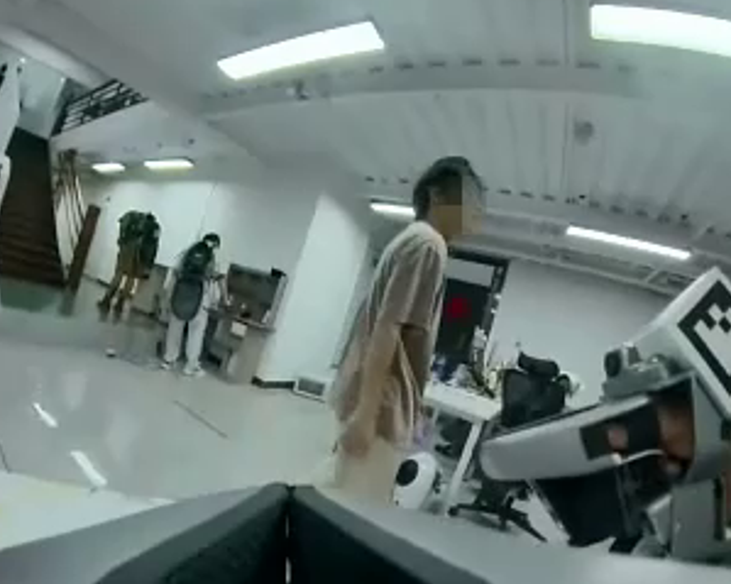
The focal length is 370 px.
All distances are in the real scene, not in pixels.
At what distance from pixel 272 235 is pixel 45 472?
11.766 feet

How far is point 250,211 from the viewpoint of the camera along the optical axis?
4.569 meters

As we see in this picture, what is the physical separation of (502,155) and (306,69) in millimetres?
1917

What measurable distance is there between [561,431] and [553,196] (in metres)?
4.281

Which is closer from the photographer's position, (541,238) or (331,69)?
(331,69)

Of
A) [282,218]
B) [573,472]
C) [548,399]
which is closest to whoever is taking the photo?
[573,472]

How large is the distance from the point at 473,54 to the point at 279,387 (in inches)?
153.01

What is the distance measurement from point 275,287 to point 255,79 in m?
2.214

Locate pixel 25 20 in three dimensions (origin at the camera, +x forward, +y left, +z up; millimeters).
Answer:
(1778, 2544, 2277)

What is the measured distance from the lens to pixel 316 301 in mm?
4644

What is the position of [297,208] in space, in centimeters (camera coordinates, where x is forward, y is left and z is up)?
(433.5, 79.9, 101.0)

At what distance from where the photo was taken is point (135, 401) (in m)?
2.328

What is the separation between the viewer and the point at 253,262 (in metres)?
4.411

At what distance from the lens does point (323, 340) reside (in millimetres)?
5012

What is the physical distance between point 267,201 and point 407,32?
2.828 m

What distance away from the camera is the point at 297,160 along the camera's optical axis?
4461 millimetres

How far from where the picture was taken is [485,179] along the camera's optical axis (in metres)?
4.010

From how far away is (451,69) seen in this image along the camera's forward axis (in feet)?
7.818

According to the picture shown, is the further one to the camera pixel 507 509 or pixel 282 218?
pixel 282 218

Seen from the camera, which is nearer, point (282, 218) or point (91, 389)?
point (91, 389)

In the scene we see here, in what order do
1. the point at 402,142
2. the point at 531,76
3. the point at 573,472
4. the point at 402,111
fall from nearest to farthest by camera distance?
the point at 573,472 < the point at 531,76 < the point at 402,111 < the point at 402,142

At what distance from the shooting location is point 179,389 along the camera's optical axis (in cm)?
298.4

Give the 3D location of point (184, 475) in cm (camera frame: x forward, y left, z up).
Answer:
(168.2, 93.9, -99.9)
